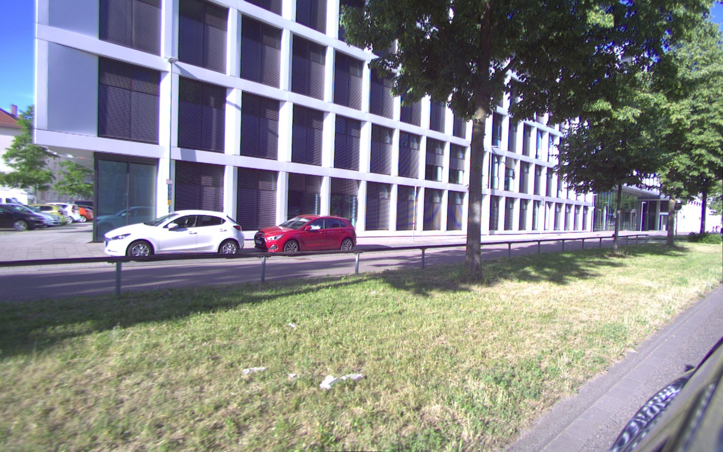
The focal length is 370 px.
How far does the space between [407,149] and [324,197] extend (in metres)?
7.56

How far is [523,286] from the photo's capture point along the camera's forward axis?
771 cm

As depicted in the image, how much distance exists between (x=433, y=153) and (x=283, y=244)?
16.4 meters

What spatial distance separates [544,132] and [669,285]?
33519 mm

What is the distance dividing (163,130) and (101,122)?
2084 mm

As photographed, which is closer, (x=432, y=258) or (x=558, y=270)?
(x=558, y=270)

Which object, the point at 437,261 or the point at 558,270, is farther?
the point at 437,261

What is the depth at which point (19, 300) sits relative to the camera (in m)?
6.07

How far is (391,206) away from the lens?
23954 millimetres

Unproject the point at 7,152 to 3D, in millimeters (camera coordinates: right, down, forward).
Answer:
(-24458, -4677, 26176)

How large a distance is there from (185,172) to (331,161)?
7.63 meters

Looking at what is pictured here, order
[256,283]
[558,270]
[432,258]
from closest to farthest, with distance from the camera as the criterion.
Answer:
[256,283], [558,270], [432,258]

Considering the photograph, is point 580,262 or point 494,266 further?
point 580,262

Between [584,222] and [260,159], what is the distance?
41721 millimetres

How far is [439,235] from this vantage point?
26954mm

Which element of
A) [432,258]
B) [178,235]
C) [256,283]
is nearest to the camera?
[256,283]

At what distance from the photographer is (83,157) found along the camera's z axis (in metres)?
13.8

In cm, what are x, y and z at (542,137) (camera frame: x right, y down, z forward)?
(1881, -824, 3794)

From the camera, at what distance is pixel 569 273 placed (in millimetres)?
9965

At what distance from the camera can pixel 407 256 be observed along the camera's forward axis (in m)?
15.1

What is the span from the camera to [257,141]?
18.1 metres

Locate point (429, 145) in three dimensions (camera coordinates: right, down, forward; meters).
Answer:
(5.11, -5.14, 26.25)

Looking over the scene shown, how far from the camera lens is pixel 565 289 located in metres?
7.77
